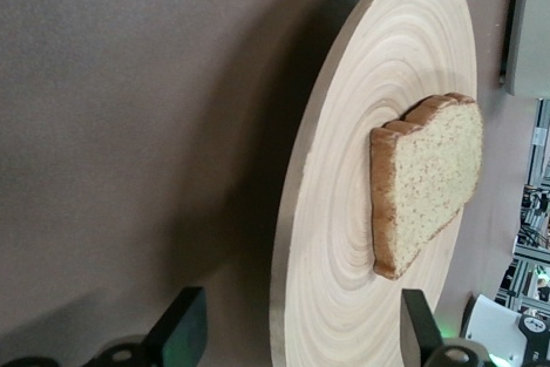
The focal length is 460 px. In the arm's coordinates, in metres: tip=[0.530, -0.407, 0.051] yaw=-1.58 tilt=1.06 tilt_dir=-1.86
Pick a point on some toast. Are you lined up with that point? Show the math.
Toast: pixel (427, 176)
Going straight down, the gripper lands at: (275, 314)
Error right in the image ≈ 0.196 m
Error up in the image ≈ -0.015 m (measured parallel to the ground, though from here the point appears above the landing spot)
Image right, in the arm's axes = (cos(yaw), sin(yaw)) = (cos(-1.58), sin(-1.58)) = (-0.009, -1.000)
Image up, in the arm's axes = (-sin(yaw), cos(yaw)) = (1.000, -0.009)
Move = error right × image right + error up × image up = 0.196 × (-0.009, -1.000) + (-0.015) × (1.000, -0.009) = (-0.017, -0.196) m
Target = tip + move = (0.530, -0.407) + (-0.017, -0.196) = (0.513, -0.603) m
Distance to move = √((-0.017)² + (-0.196)²) = 0.197 m
Lined up (within 0.02 m)? 0.197 ≥ 0.02, so no
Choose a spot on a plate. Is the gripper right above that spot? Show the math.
Plate: pixel (398, 42)
Going straight down, the gripper lands at: (275, 314)
Error right in the image ≈ 0.160 m
Error up in the image ≈ 0.084 m
Image right, in the arm's axes = (cos(yaw), sin(yaw)) = (cos(-1.58), sin(-1.58)) = (-0.009, -1.000)
Image up, in the arm's axes = (-sin(yaw), cos(yaw)) = (1.000, -0.009)
Move = error right × image right + error up × image up = 0.160 × (-0.009, -1.000) + 0.084 × (1.000, -0.009) = (0.083, -0.161) m
Target = tip + move = (0.530, -0.407) + (0.083, -0.161) = (0.613, -0.568) m
Distance to move = √(0.083² + (-0.161)²) = 0.181 m
Lined up (within 0.02 m)? 0.181 ≥ 0.02, so no
